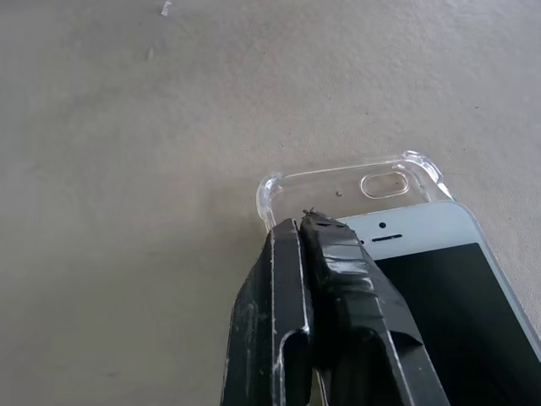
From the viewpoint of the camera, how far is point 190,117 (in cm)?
13.2

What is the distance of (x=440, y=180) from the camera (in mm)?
114

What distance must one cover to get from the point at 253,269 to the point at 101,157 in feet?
0.28

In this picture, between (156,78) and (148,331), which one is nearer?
(148,331)

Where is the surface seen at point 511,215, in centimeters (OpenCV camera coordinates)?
(7.9, 0.4, 10.6)

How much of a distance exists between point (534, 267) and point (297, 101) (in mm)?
97

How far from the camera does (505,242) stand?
0.340 feet

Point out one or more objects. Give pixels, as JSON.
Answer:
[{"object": "clear plastic phone case", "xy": [338, 190]}]

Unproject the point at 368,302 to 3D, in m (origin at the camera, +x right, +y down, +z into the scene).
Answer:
(0.018, 0.018, 0.059)

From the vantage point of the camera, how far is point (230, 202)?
114 millimetres

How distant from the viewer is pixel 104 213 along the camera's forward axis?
4.51 inches

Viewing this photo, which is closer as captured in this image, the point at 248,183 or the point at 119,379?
the point at 119,379

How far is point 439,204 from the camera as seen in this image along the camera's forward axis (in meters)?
0.10

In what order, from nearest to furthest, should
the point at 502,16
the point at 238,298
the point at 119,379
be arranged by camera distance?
1. the point at 238,298
2. the point at 119,379
3. the point at 502,16

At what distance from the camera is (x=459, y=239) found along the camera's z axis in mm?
95

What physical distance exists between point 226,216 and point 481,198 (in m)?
0.09

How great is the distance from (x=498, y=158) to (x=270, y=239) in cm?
9.0

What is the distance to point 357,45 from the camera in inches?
5.63
